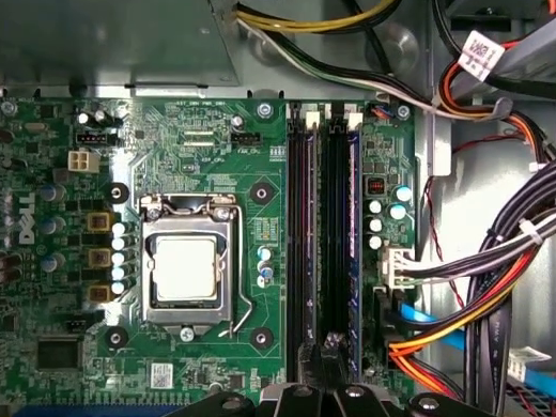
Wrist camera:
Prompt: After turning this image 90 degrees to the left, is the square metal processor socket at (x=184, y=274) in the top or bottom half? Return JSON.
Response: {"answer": "bottom"}

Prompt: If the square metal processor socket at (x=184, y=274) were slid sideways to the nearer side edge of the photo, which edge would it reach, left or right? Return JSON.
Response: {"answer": "left"}

